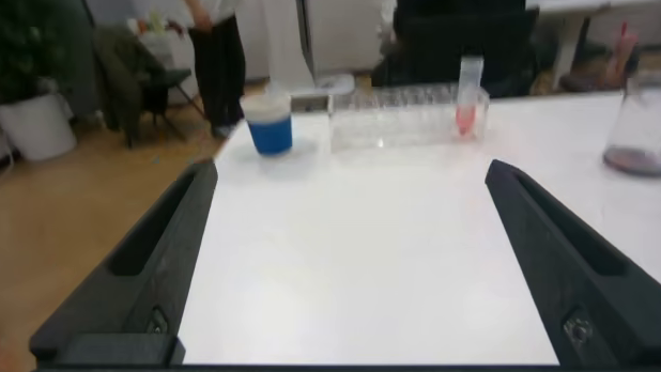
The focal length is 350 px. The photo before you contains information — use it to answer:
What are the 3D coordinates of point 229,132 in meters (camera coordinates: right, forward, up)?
(-0.702, 2.378, 0.374)

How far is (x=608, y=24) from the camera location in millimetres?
3001

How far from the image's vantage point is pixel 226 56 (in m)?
2.10

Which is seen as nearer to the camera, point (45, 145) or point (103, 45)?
point (103, 45)

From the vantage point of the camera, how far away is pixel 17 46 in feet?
6.48

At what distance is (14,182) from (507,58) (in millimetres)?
2817

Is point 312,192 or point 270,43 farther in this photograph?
point 270,43

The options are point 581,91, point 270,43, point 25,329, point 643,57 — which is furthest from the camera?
point 643,57

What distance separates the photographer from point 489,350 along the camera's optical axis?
265 mm

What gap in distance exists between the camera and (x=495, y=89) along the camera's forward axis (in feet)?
4.05

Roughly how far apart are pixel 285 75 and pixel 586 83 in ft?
5.01

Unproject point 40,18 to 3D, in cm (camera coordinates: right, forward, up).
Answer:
(-179.6, 207.4, 103.5)

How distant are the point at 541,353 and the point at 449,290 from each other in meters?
0.08

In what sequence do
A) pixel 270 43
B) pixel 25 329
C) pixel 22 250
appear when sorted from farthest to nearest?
pixel 270 43 → pixel 22 250 → pixel 25 329

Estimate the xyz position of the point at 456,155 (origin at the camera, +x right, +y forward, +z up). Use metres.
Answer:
(0.186, 0.513, 0.045)

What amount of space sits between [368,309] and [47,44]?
2.72 m

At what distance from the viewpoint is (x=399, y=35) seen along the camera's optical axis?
1.23m

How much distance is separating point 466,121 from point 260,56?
125.52 inches

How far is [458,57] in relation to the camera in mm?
1194

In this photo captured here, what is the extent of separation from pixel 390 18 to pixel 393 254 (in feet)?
5.26

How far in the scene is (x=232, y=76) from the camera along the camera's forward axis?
86.69 inches

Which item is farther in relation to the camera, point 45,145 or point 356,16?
point 356,16

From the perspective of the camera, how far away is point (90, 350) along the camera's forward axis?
65 millimetres
